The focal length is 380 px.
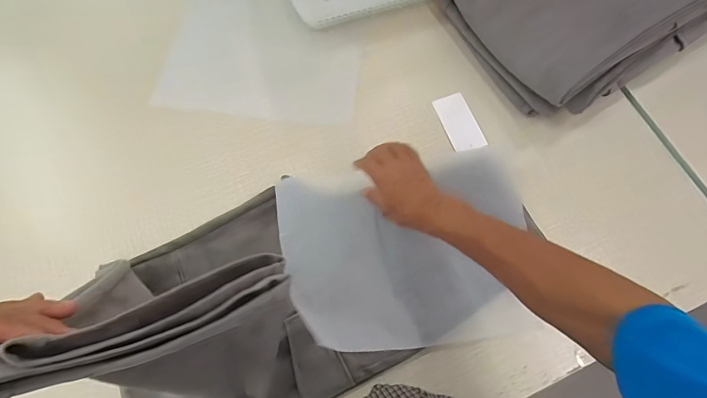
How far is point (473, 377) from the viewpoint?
1.676 feet

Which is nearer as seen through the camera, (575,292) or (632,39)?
(575,292)

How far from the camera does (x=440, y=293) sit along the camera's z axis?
535 mm

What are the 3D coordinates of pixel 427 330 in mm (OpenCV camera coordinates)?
(102, 181, 517)

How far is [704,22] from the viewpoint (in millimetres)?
587

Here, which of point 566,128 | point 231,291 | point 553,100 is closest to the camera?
point 231,291

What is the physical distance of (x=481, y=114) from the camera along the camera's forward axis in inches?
24.96

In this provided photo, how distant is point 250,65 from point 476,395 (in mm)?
628

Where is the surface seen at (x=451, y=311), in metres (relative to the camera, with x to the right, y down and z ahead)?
(0.138, 0.159, 0.528)

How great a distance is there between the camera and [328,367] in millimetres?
510

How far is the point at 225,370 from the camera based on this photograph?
0.441 m

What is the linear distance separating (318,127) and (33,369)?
1.601 ft

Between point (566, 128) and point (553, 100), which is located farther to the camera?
point (566, 128)

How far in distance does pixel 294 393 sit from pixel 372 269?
0.195 meters

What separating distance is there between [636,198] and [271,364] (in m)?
0.667

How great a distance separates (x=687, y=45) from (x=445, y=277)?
1.729 ft

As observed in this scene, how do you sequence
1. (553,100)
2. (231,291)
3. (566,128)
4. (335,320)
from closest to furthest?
(231,291), (335,320), (553,100), (566,128)

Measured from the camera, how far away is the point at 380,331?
0.484 m

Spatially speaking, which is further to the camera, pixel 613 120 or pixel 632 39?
pixel 613 120

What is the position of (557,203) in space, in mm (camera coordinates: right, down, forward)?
(322, 7, 593)

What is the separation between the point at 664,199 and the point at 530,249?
0.429 metres

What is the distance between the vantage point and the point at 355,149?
0.644 meters

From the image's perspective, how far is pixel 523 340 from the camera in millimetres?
532
